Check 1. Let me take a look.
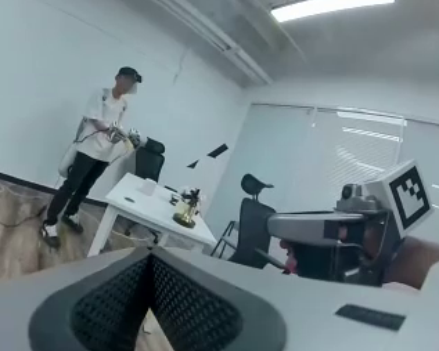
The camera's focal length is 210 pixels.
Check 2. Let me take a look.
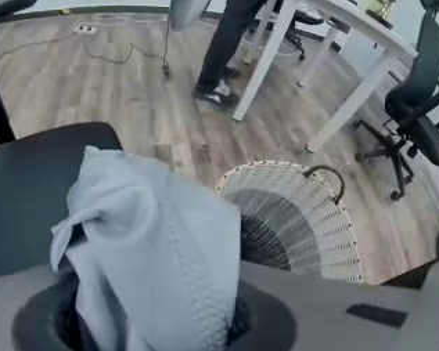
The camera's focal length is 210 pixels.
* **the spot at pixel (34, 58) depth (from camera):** 3ft
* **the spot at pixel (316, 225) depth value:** 2ft
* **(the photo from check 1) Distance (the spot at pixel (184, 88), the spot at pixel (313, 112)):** 6ft
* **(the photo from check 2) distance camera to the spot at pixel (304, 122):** 5ft
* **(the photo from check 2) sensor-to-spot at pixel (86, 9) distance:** 5ft
